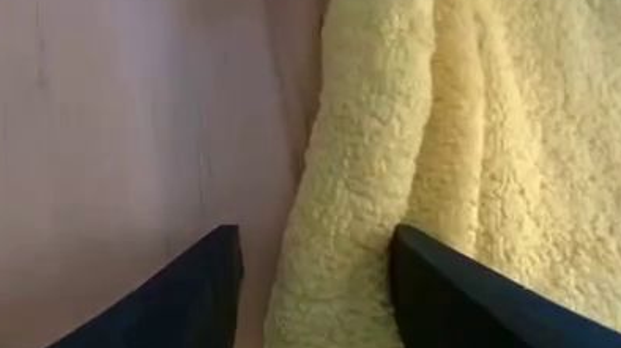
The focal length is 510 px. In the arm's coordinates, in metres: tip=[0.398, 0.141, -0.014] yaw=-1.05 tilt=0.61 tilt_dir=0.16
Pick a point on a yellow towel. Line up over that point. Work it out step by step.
Yellow towel: pixel (539, 126)
Where the gripper would land: (318, 247)
Gap right in the image ~ 0.057 m
Gap up in the image ~ 0.031 m
Image right, in the arm's axes = (cos(yaw), sin(yaw)) = (cos(-1.05), sin(-1.05)) = (0.498, -0.867)
Image up, in the arm's axes = (-sin(yaw), cos(yaw)) = (0.867, 0.498)
Move = gap right * image right + gap up * image up = 0.057 * (0.498, -0.867) + 0.031 * (0.867, 0.498) = (0.055, -0.034) m
Goal = tip + move = (0.398, 0.141) + (0.055, -0.034) = (0.453, 0.107) m
Length of the move = sqrt(0.055**2 + (-0.034)**2) = 0.065 m
Lined up before moving (within 0.02 m)? 0.065 >= 0.02, so no
